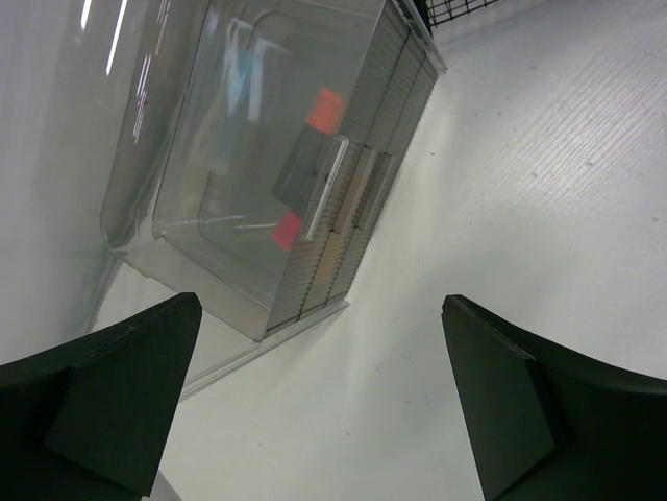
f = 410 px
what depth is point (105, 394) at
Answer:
9.0cm
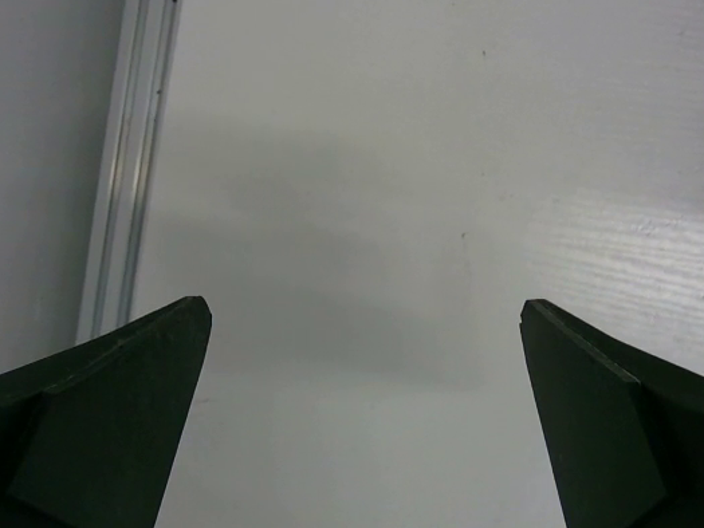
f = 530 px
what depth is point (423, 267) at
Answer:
27.0cm
